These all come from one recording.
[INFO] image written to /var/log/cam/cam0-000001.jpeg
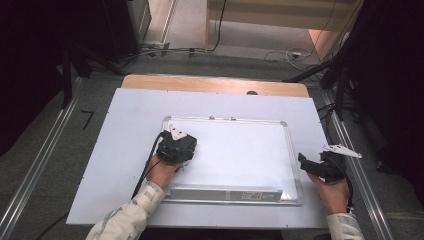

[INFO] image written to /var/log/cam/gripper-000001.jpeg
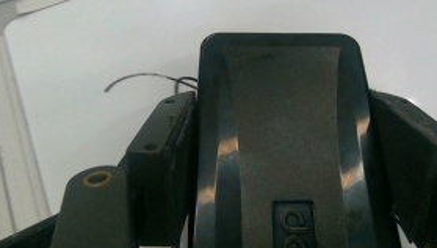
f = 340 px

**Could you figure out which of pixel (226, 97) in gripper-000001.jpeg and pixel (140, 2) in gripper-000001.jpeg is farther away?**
Pixel (140, 2) in gripper-000001.jpeg.

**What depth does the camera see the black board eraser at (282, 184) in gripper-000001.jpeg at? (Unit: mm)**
75 mm.

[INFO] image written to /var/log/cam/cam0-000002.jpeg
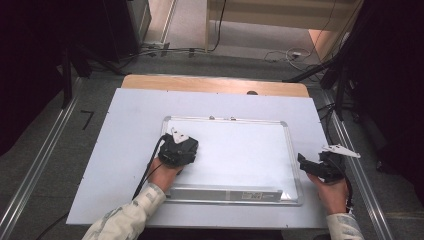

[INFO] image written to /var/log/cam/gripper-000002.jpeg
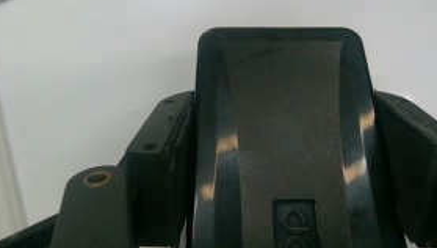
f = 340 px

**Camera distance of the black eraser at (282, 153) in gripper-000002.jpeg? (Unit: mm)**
79 mm.

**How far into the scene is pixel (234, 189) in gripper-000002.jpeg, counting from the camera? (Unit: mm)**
76 mm.

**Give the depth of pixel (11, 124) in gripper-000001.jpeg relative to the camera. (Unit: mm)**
125 mm.

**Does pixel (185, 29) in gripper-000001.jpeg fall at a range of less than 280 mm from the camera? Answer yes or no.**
Yes.

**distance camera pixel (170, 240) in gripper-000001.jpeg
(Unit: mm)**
73 mm.

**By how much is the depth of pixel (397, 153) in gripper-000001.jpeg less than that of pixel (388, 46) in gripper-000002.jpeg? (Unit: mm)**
54 mm.

